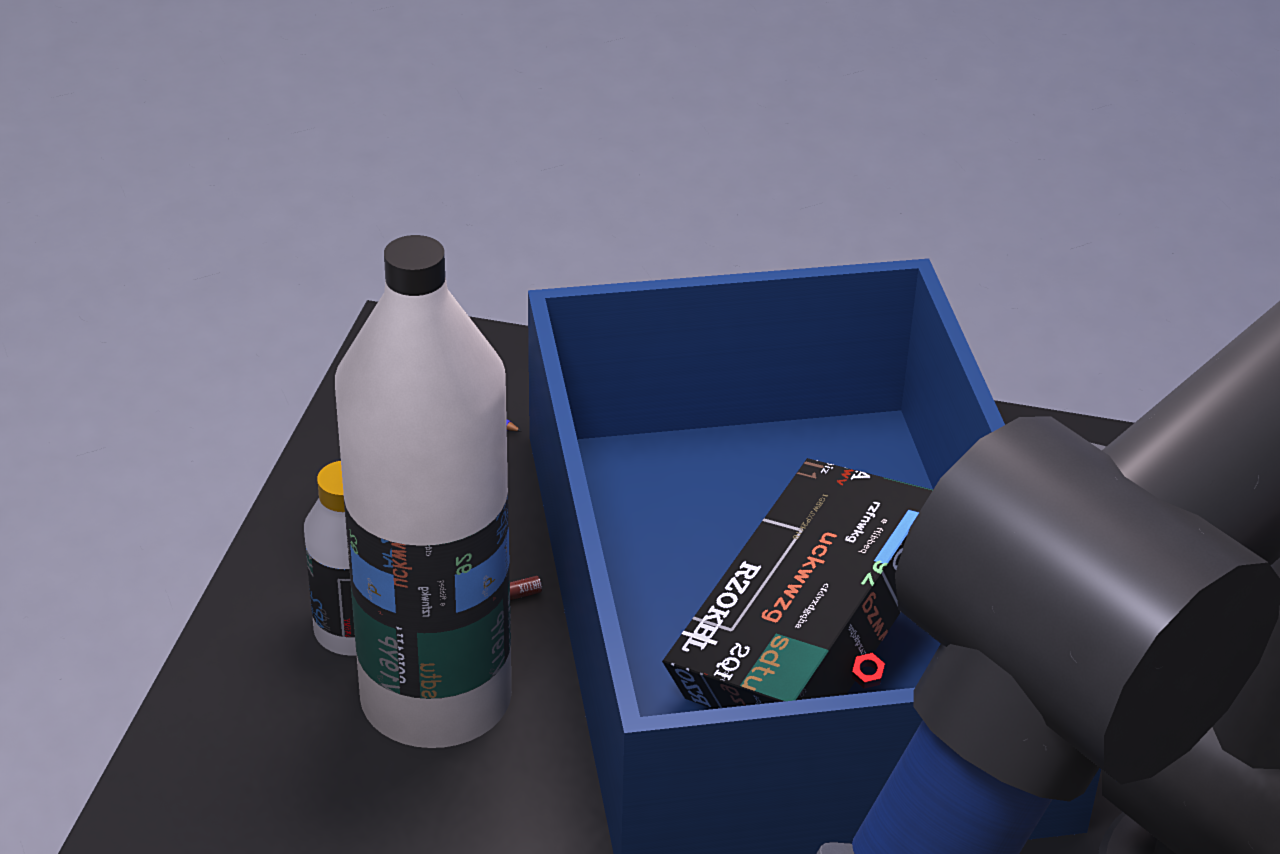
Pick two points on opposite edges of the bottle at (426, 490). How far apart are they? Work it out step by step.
Actual size ≈ 8.5 cm
Opposite edges: (344, 493), (507, 489)
Size in the image = sqrt((507 - 344)^2 + (493 - 489)^2) = 163 px
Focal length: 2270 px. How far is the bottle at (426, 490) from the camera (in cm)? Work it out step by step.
Distance = focal length * actual size / size in the image = 2270 * 8.5 / 163 = 118.4 cm
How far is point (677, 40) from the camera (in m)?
3.112
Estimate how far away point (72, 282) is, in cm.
264.8
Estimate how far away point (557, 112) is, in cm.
296.1
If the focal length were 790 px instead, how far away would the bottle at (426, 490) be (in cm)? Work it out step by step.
Distance = focal length * actual size / size in the image = 790 * 8.5 / 163 = 41.2 cm
